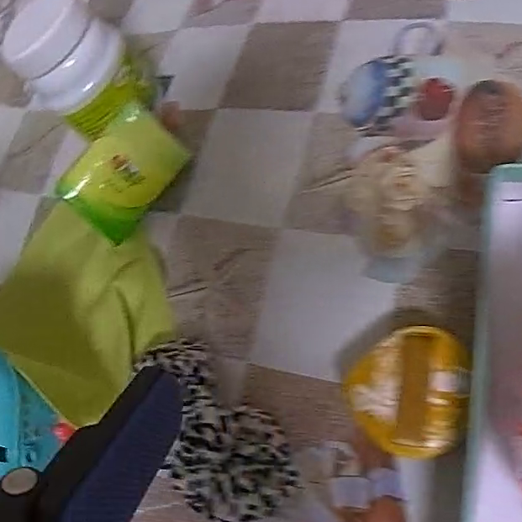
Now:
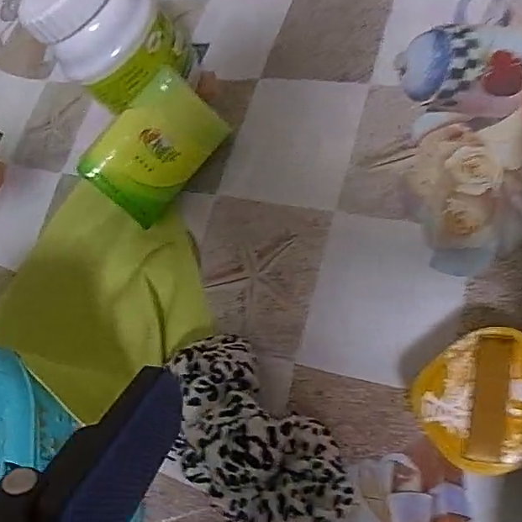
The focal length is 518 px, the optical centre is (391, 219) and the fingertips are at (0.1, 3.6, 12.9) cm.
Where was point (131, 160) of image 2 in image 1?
[103, 184]
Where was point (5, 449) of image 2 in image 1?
out of view
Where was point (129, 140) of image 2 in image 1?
[101, 166]
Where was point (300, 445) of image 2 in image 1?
[249, 432]
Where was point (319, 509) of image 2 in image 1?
[265, 488]
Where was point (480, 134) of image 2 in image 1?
[410, 156]
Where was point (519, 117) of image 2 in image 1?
[447, 138]
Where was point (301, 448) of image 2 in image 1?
[250, 435]
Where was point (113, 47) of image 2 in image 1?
[86, 81]
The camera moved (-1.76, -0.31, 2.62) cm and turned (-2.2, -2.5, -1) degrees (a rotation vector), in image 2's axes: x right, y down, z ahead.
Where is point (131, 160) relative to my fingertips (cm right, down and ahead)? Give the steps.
Same point in image 1: (103, 184)
Lens distortion: too large to triangulate
Depth by eye ≈ 21.2 cm
Right of the camera ≈ -11.7 cm
Down from the camera ≈ -2.7 cm
From the fingertips = (right, down, depth) - fingertips = (-11.7, -2.7, 21.2) - (0.1, 3.6, 12.9) = (-11.8, -6.3, 8.3) cm
Between the fingers? no
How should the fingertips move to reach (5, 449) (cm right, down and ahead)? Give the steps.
Same point in image 1: out of view, so can't triangulate
Depth by eye ≈ 12.2 cm
Right of the camera ≈ -12.7 cm
Down from the camera ≈ 7.5 cm
From the fingertips = (right, down, depth) - fingertips = (-12.7, 7.5, 12.2) - (0.1, 3.6, 12.9) = (-12.8, 3.9, -0.7) cm
Between the fingers? no
